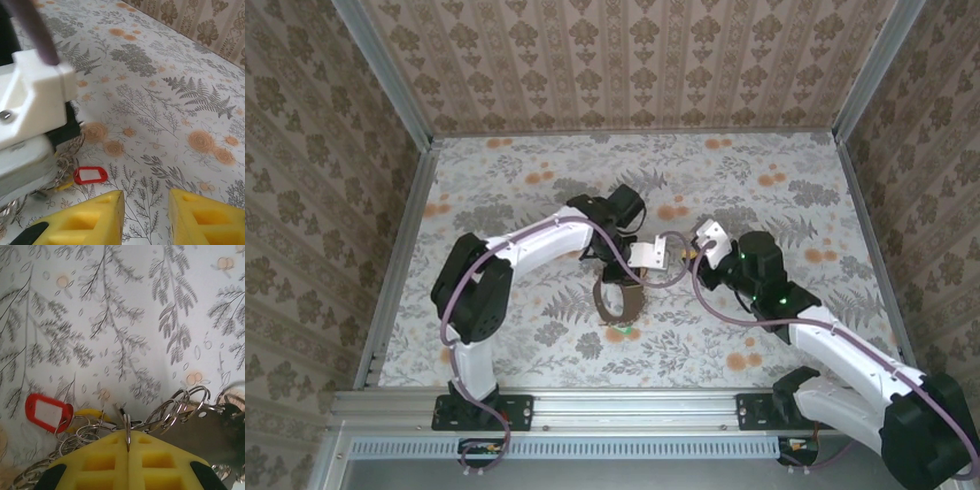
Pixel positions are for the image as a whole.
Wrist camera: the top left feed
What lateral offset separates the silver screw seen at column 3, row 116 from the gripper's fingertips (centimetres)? Close to 5.8 cm to the left.
